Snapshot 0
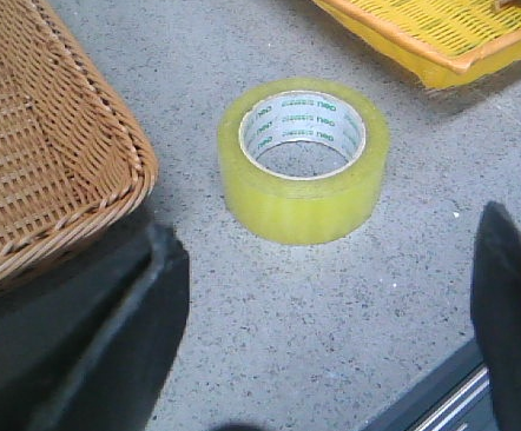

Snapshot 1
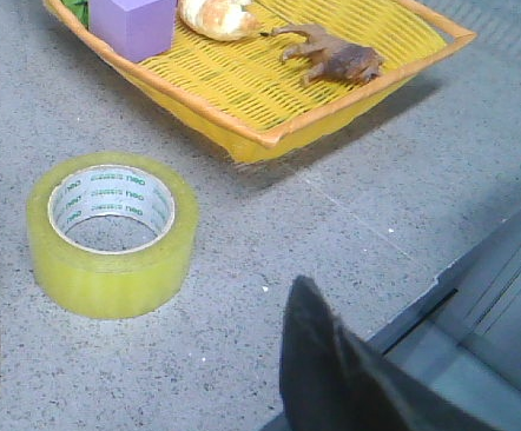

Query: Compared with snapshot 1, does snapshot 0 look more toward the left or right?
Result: left
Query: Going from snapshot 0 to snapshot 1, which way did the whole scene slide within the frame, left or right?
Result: left
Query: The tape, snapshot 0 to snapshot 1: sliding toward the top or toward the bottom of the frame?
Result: toward the bottom
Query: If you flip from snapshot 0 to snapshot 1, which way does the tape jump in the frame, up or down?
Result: down
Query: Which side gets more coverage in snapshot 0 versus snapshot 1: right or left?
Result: left
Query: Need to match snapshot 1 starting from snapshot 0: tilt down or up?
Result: up
